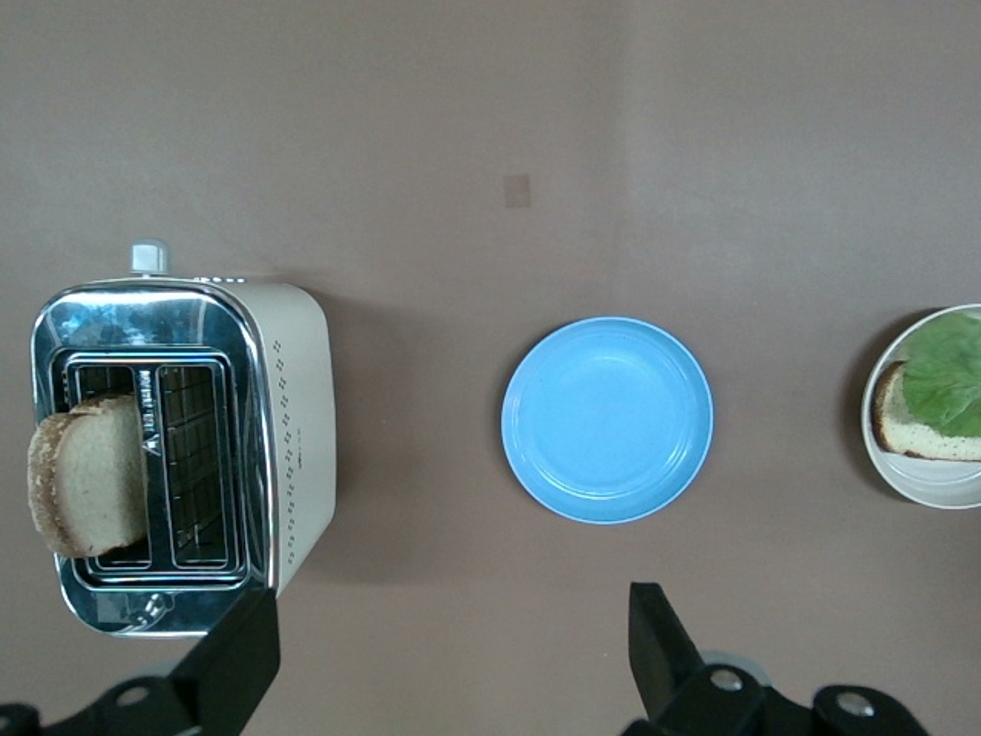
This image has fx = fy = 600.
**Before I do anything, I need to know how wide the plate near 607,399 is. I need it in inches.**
Best guess: 7.8 inches.

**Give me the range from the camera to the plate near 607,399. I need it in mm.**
I'd estimate 566 millimetres.

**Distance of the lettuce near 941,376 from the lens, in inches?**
Looks like 21.9 inches.

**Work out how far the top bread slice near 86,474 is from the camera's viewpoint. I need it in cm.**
About 36.9 centimetres.

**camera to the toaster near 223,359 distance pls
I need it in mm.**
The camera is 381 millimetres from the toaster near 223,359.

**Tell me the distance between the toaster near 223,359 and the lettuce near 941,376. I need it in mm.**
It's about 622 millimetres.

